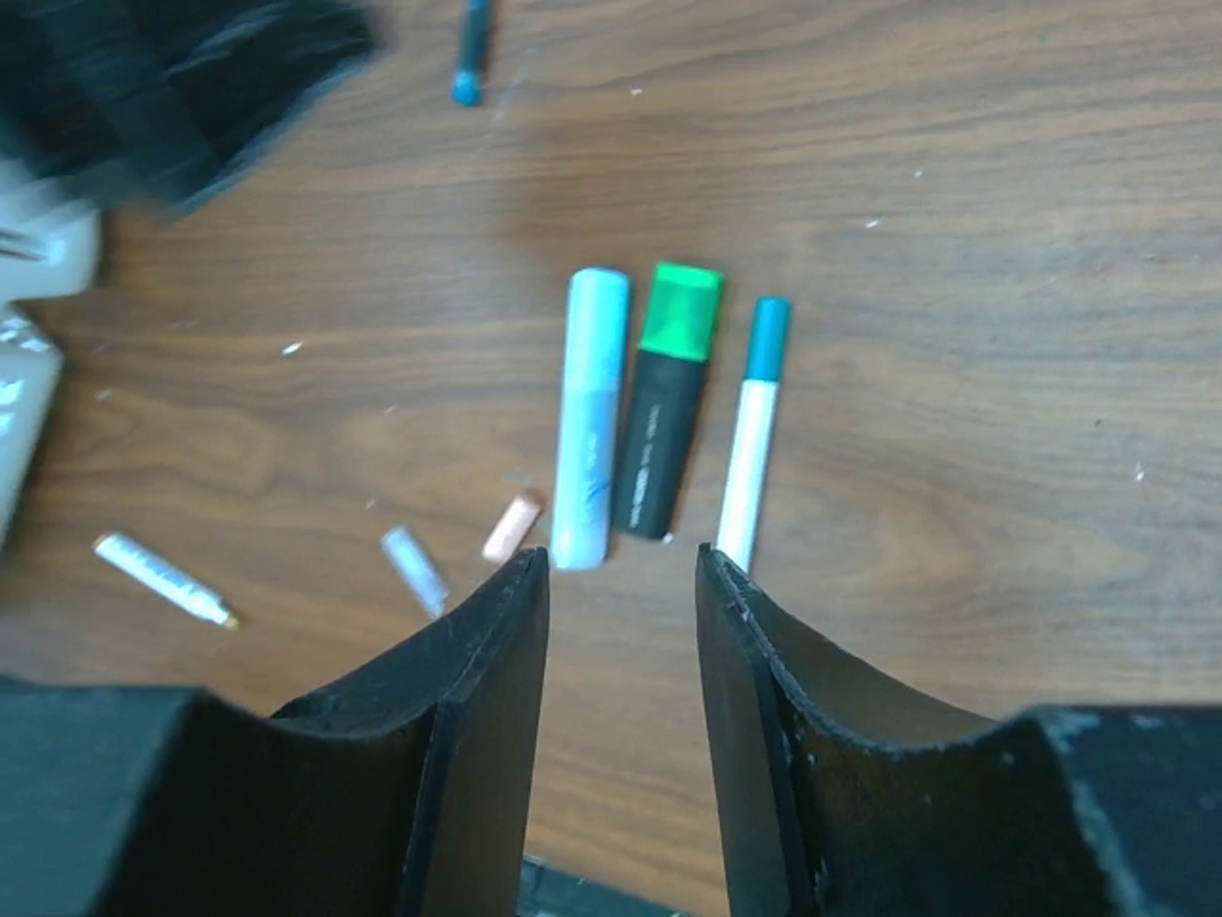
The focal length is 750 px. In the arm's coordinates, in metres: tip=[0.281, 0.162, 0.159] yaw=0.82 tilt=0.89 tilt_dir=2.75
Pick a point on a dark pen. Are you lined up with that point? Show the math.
Dark pen: at (657, 457)
Spot straight below the gripper: (779, 496)
Error right in the picture ≈ -0.043 m
Error up in the picture ≈ 0.014 m
Picture right, in the arm's axes = (cos(yaw), sin(yaw)) = (cos(0.82), sin(0.82)) = (0.682, 0.731)
Picture up, in the arm's axes = (-sin(yaw), cos(yaw)) = (-0.731, 0.682)
Move = error right × picture right + error up × picture up = -0.043 × (0.682, 0.731) + 0.014 × (-0.731, 0.682) = (-0.040, -0.022) m
Goal = tip + move = (0.281, 0.162) + (-0.040, -0.022) = (0.241, 0.140) m
Distance to move = √((-0.040)² + (-0.022)²) = 0.046 m
Lined up (within 0.02 m)? 0.046 ≥ 0.02, so no
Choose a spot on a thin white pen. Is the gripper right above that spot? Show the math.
Thin white pen: at (743, 480)
Spot straight below the gripper: (779, 496)
Error right in the picture ≈ -0.011 m
Error up in the picture ≈ 0.006 m
Picture right, in the arm's axes = (cos(yaw), sin(yaw)) = (cos(0.82), sin(0.82)) = (0.682, 0.731)
Picture up, in the arm's axes = (-sin(yaw), cos(yaw)) = (-0.731, 0.682)
Move = error right × picture right + error up × picture up = -0.011 × (0.682, 0.731) + 0.006 × (-0.731, 0.682) = (-0.012, -0.004) m
Goal = tip + move = (0.281, 0.162) + (-0.012, -0.004) = (0.269, 0.158) m
Distance to move = √((-0.012)² + (-0.004)²) = 0.013 m
Lined up (within 0.02 m)? 0.013 < 0.02, so yes
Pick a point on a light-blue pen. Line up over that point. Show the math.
Light-blue pen: at (590, 442)
Spot straight below the gripper: (779, 496)
Error right in the picture ≈ -0.070 m
Error up in the picture ≈ 0.021 m
Picture right, in the arm's axes = (cos(yaw), sin(yaw)) = (cos(0.82), sin(0.82)) = (0.682, 0.731)
Picture up, in the arm's axes = (-sin(yaw), cos(yaw)) = (-0.731, 0.682)
Move = error right × picture right + error up × picture up = -0.070 × (0.682, 0.731) + 0.021 × (-0.731, 0.682) = (-0.063, -0.037) m
Goal = tip + move = (0.281, 0.162) + (-0.063, -0.037) = (0.218, 0.125) m
Distance to move = √((-0.063)² + (-0.037)²) = 0.073 m
Already lined up (within 0.02 m)? 0.073 ≥ 0.02, so no
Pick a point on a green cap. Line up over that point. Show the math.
Green cap: at (678, 310)
Spot straight below the gripper: (779, 496)
Error right in the picture ≈ -0.033 m
Error up in the picture ≈ 0.069 m
Picture right, in the arm's axes = (cos(yaw), sin(yaw)) = (cos(0.82), sin(0.82)) = (0.682, 0.731)
Picture up, in the arm's axes = (-sin(yaw), cos(yaw)) = (-0.731, 0.682)
Move = error right × picture right + error up × picture up = -0.033 × (0.682, 0.731) + 0.069 × (-0.731, 0.682) = (-0.073, 0.023) m
Goal = tip + move = (0.281, 0.162) + (-0.073, 0.023) = (0.208, 0.185) m
Distance to move = √((-0.073)² + 0.023²) = 0.077 m
Already lined up (within 0.02 m)? 0.077 ≥ 0.02, so no
